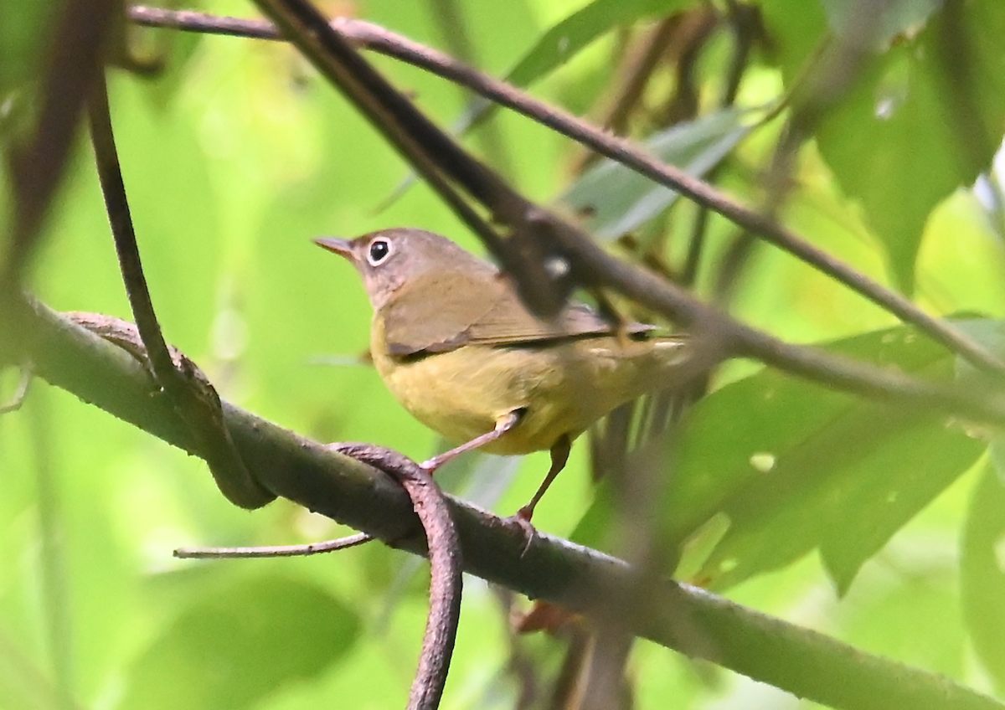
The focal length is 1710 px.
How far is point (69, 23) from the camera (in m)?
0.258
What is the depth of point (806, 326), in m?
0.738
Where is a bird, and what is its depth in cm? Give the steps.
Pixel: (494, 351)
Edge pixels: (316, 242), (678, 383)
Size in pixels = √((678 − 316)² + (383 − 242)²) = 388 px
True size ≈ 13.7 cm
Distance from the camera = focal length × true size / size in pixels = 1710 × 13.7 / 388 = 60.4 cm
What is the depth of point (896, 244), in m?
0.473
